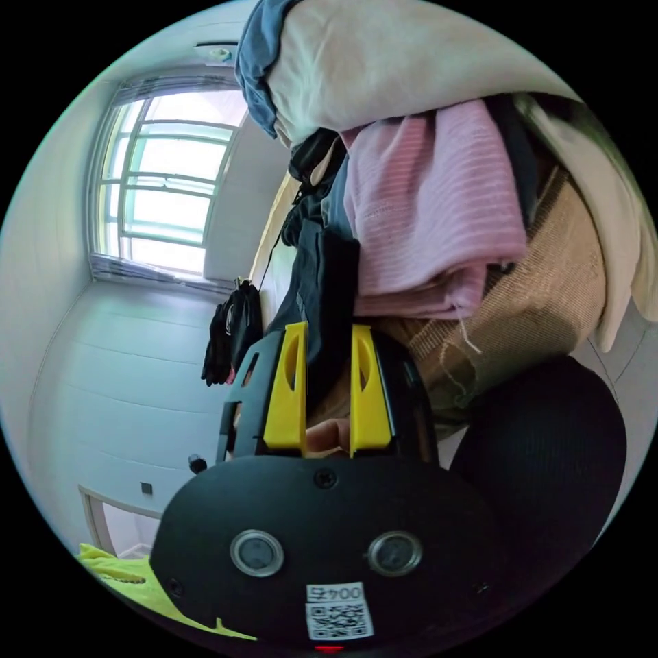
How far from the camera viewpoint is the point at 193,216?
1938 millimetres

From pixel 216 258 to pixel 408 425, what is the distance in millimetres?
2975

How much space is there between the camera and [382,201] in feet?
0.446

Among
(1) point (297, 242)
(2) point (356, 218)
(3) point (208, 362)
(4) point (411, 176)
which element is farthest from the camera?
(3) point (208, 362)

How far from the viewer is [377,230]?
14.4 cm

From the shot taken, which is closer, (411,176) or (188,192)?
(411,176)

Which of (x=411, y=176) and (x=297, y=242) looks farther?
(x=297, y=242)

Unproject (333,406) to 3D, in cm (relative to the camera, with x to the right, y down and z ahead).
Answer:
(0.3, 9.0, 23.9)

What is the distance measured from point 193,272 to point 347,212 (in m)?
3.195

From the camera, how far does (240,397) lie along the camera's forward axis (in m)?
0.073

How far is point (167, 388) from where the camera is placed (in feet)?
4.997

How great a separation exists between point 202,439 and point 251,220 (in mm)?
2536

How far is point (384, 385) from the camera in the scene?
0.078 m

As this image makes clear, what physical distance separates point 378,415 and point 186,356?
8.118 feet

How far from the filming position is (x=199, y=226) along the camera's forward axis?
204.7 cm

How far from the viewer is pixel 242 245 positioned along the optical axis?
2.259m

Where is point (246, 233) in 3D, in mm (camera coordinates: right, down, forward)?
(-1100, -1336, 2158)

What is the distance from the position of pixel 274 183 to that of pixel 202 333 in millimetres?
2065

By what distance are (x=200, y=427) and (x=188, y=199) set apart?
280.2 cm

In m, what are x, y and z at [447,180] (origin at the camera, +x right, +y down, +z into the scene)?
(0.063, -0.084, 0.071)

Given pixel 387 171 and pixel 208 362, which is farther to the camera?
pixel 208 362

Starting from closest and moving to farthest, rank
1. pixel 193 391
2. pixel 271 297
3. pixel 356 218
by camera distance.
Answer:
pixel 356 218 < pixel 271 297 < pixel 193 391

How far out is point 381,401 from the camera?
0.239ft
